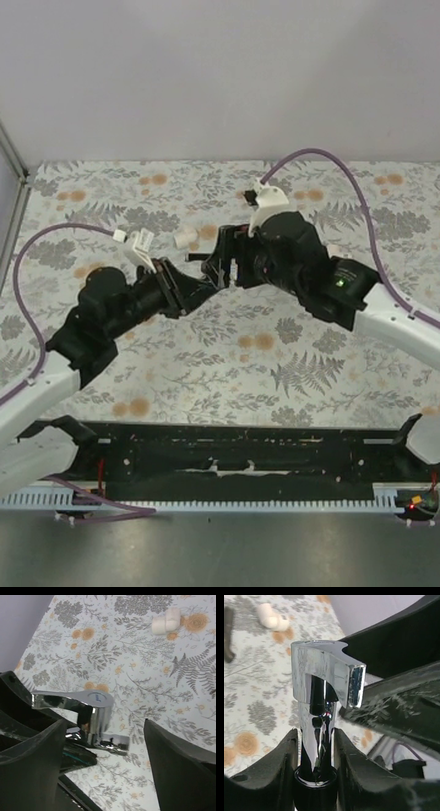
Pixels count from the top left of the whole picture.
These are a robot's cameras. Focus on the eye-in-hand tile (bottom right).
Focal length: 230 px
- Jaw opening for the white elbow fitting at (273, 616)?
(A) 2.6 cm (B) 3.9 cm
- (B)
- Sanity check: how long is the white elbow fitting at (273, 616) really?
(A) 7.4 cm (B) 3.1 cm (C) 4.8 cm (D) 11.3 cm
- (A)
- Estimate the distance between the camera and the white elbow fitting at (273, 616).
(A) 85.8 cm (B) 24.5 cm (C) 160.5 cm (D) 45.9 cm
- (D)
